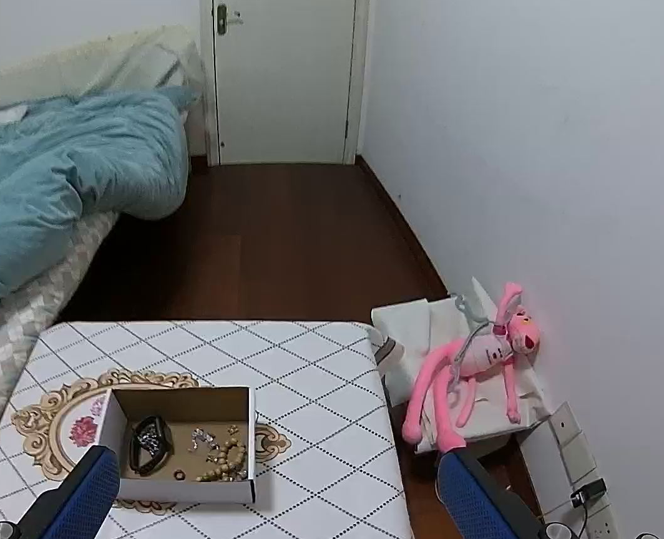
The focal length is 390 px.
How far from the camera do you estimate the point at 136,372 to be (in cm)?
49.4

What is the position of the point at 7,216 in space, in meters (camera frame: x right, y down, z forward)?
(-0.594, -0.135, 0.531)

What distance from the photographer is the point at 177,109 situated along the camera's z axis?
64.27 inches

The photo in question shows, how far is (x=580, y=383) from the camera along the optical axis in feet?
2.205

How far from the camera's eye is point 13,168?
2.948ft

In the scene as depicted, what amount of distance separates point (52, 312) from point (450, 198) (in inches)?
48.10

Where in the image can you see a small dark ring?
(178, 475)

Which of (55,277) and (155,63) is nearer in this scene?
(55,277)

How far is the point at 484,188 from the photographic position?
1.071m

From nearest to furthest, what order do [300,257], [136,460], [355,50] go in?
[136,460] < [300,257] < [355,50]

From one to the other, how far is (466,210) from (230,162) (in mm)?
1656

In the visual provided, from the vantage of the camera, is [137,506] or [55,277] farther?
[55,277]

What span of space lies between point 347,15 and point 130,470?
2322mm

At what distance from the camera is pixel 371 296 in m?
1.420

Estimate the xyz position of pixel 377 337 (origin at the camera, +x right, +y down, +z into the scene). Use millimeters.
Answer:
(80, 115, 658)

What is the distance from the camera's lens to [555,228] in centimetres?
77.1

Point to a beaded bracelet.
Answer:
[227,461]

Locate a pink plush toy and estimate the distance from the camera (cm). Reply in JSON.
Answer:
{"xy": [475, 372], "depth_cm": 86.6}

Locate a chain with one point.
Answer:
(150,442)

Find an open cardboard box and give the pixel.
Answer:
[243,409]

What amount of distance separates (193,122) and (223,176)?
1.338 feet

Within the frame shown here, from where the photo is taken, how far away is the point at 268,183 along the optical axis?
213.8 cm
